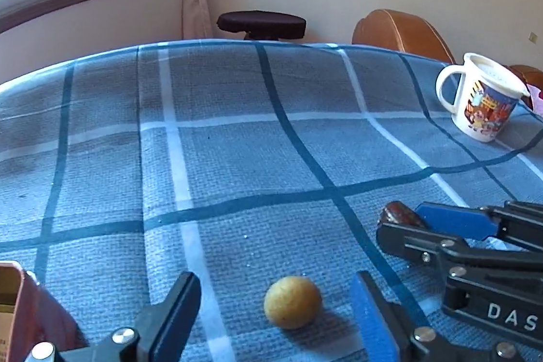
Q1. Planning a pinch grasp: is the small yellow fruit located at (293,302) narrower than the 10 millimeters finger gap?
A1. no

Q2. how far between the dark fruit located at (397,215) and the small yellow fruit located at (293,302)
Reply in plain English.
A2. In the real scene, the dark fruit located at (397,215) and the small yellow fruit located at (293,302) are separated by 8.4 centimeters, point to point.

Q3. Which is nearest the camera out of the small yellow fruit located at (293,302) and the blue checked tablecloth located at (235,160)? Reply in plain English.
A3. Checking the small yellow fruit located at (293,302) against the blue checked tablecloth located at (235,160), the one with less depth is the small yellow fruit.

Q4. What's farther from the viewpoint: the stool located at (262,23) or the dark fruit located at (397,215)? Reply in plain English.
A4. Of the stool located at (262,23) and the dark fruit located at (397,215), the one with the larger depth is the stool.

